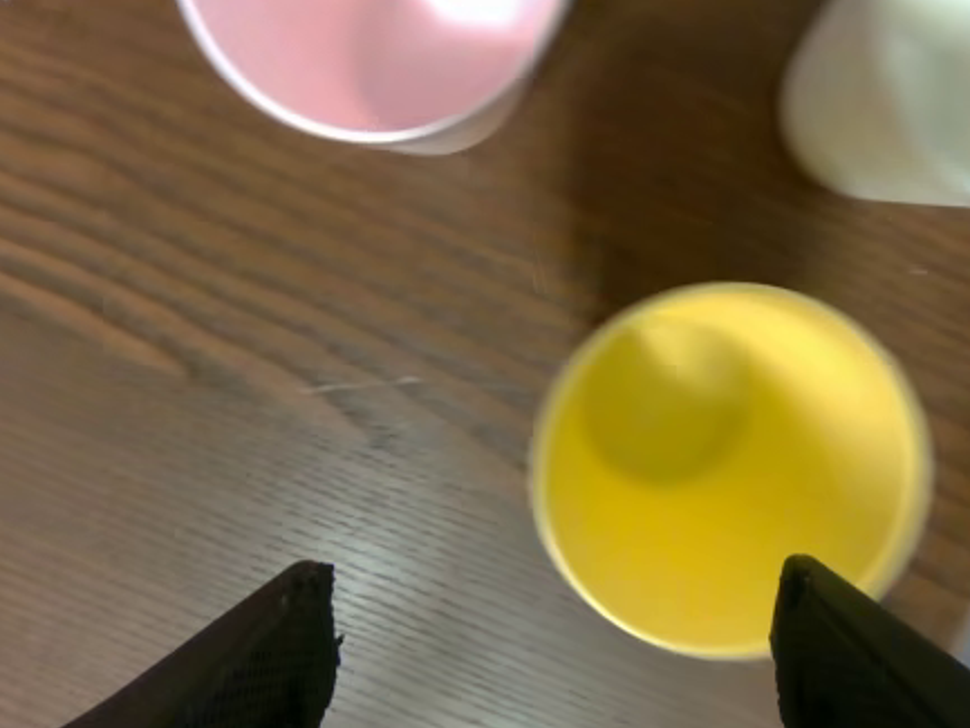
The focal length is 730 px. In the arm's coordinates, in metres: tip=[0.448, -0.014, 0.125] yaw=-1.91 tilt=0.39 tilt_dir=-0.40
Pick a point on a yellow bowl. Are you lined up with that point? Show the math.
Yellow bowl: at (729, 437)
Going straight down, the gripper lands at: (526, 493)
Gap right in the picture ≈ 0.063 m
Gap up in the picture ≈ -0.003 m
Picture right, in the arm's axes = (cos(yaw), sin(yaw)) = (cos(-1.91), sin(-1.91)) = (-0.333, -0.943)
Picture up, in the arm's axes = (-sin(yaw), cos(yaw)) = (0.943, -0.333)
Move = gap right · picture right + gap up · picture up = 0.063 · (-0.333, -0.943) + (-0.003) · (0.943, -0.333) = (-0.024, -0.058) m
Goal = tip + move = (0.448, -0.014) + (-0.024, -0.058) = (0.424, -0.072) m
Distance to move = √((-0.024)² + (-0.058)²) = 0.063 m
Lined up (within 0.02 m)? 0.063 ≥ 0.02, so no
